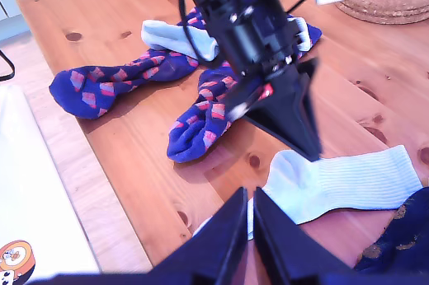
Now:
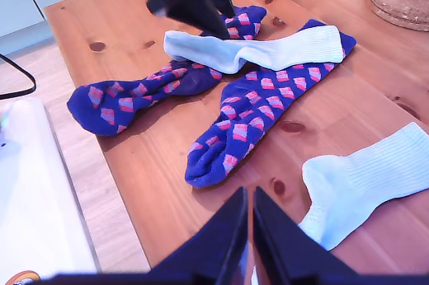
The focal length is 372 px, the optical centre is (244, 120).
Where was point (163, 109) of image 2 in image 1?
[143, 95]
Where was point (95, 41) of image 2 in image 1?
[71, 31]
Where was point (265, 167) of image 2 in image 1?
[240, 144]
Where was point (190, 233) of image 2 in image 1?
[173, 203]
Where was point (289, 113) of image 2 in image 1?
hidden
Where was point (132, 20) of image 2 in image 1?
[107, 11]
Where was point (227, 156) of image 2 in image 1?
[206, 132]
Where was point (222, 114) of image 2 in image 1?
[200, 96]
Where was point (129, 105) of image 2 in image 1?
[110, 89]
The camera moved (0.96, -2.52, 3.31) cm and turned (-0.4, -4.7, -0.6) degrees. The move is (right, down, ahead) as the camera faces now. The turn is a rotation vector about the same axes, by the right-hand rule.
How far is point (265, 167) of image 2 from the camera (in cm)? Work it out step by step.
Same point in image 1: (240, 144)
Lens distortion: small
Without the rotation = (240, 144) rotated by (0.4, 4.7, 0.6) degrees = (270, 142)
Shift in y = 142 - 167 = -25 px
Pixels from centre = 142 - 120 = 22 px
Depth = (focal length × move down - pixels from centre × move ahead) / shift = (372 × (-2.52) - 22 × 3.31) / (-25) = (-937.44 - 72.82) / (-25) = -1010.26 / (-25) = 40.4 cm
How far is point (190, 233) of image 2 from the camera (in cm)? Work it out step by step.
Same point in image 1: (173, 203)
Lens distortion: small
Without the rotation = (173, 203) rotated by (0.4, 4.7, 0.6) degrees = (203, 199)
Shift in y = 199 - 233 = -34 px
Pixels from centre = 199 - 120 = 79 px
Depth = (focal length × move down - pixels from centre × move ahead) / shift = (372 × (-2.52) - 79 × 3.31) / (-34) = (-937.44 - 261.49) / (-34) = -1198.93 / (-34) = 35.3 cm
